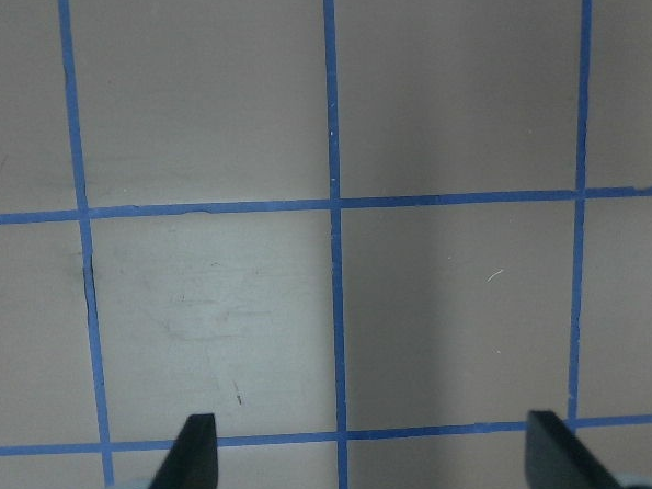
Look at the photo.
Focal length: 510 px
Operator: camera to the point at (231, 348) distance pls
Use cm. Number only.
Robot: 51.0
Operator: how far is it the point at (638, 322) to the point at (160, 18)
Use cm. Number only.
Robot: 55.6
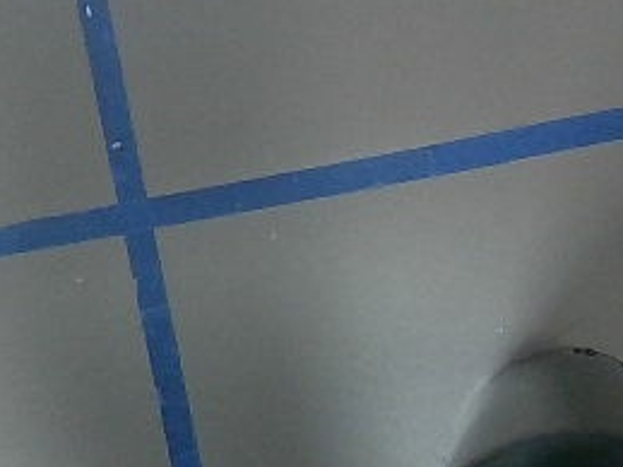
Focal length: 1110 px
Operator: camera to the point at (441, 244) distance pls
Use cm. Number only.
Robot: 35.8
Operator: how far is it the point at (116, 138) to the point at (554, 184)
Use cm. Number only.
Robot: 14.3
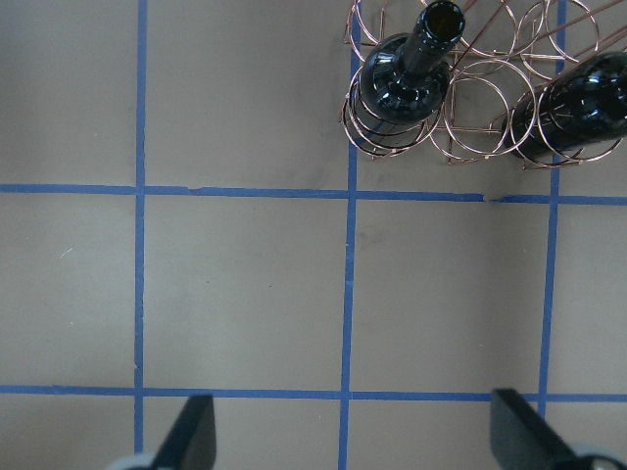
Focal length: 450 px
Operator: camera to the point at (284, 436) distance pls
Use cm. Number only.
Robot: 54.7
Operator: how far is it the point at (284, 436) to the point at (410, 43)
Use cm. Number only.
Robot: 46.0
